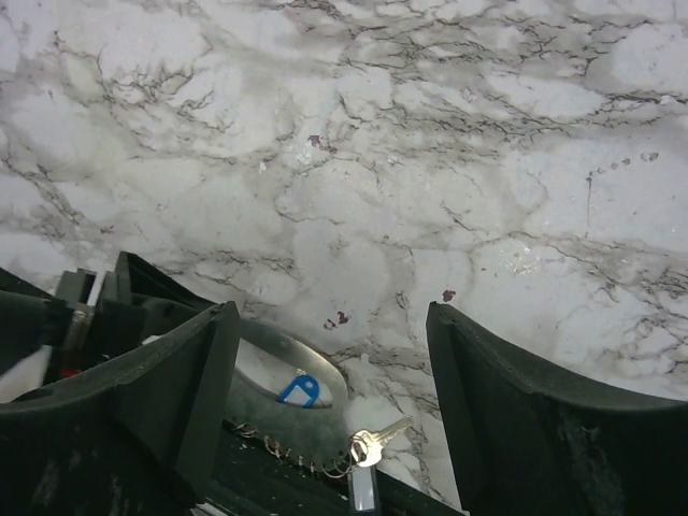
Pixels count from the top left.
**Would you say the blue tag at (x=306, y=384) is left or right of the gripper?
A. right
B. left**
B

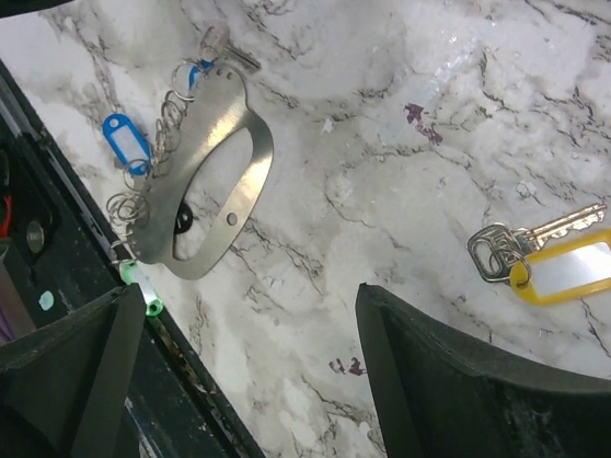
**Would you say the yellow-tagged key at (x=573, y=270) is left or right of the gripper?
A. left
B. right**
B

